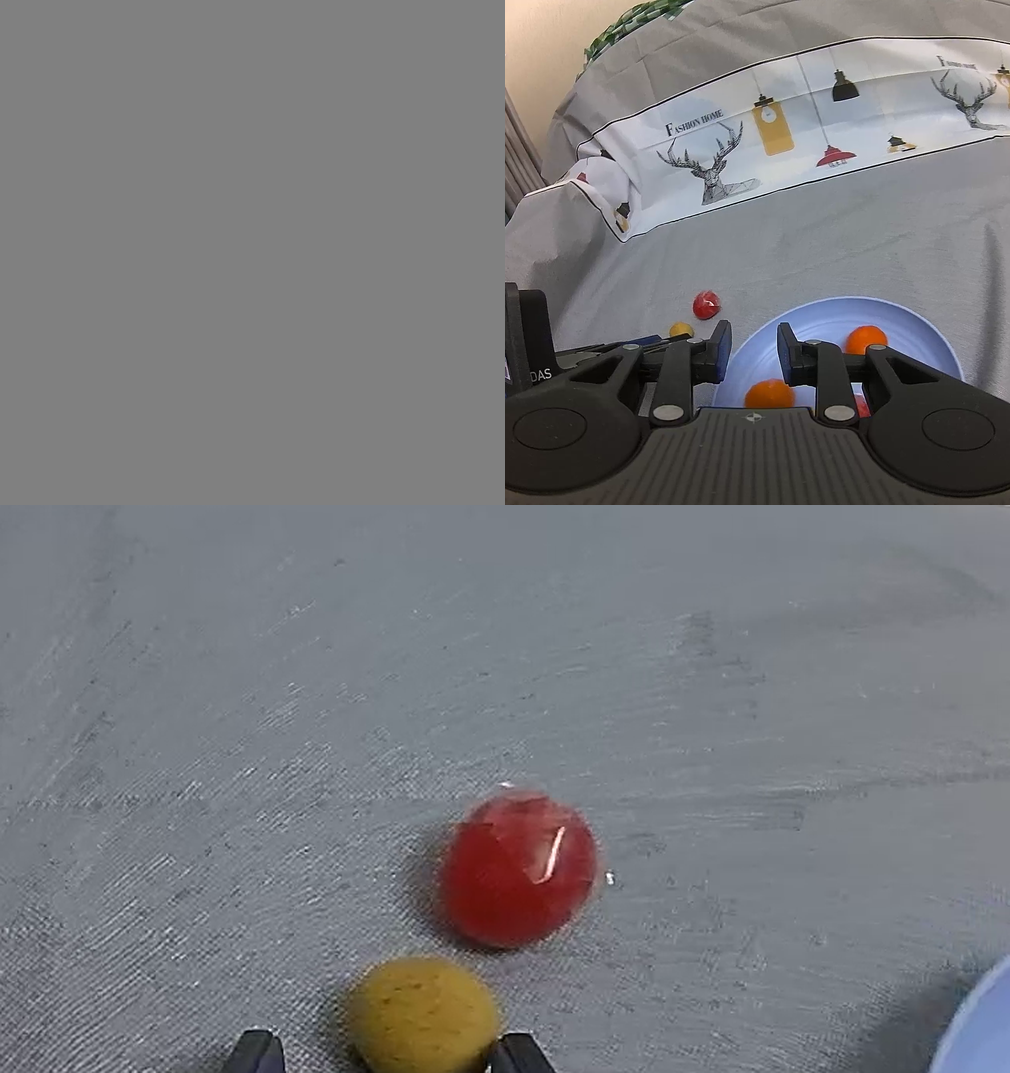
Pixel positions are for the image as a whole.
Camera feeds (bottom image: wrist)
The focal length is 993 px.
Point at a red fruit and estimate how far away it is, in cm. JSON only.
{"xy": [514, 868], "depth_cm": 19.5}
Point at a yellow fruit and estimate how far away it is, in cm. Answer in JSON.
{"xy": [422, 1031], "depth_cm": 16.7}
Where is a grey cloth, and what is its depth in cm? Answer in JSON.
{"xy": [20, 754], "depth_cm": 22.4}
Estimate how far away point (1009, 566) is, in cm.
38.8
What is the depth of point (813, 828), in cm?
24.6
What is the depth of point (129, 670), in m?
0.251
